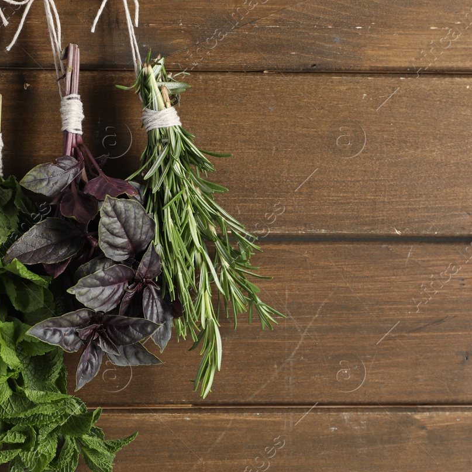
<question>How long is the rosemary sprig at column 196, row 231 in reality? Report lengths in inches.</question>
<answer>Maybe 10 inches.</answer>
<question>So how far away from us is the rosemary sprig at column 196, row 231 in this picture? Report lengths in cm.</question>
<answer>Roughly 57 centimeters.</answer>
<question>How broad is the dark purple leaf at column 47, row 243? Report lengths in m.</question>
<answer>The dark purple leaf at column 47, row 243: about 0.03 meters.</answer>
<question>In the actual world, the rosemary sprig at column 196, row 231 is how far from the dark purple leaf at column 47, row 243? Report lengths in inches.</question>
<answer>Around 4 inches.</answer>
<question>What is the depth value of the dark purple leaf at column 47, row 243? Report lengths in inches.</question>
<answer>I'd estimate 22 inches.</answer>
